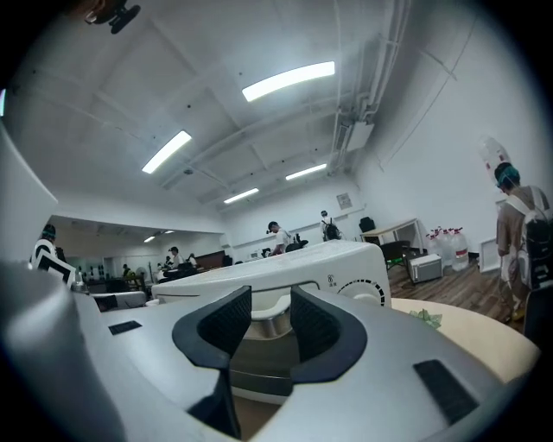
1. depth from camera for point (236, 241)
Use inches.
202.9 in
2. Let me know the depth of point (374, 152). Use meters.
2.634 m
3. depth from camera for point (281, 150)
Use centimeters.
325.0 cm
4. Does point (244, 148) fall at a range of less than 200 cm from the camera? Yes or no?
No
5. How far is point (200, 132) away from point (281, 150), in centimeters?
201.0 cm
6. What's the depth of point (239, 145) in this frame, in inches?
99.3 in
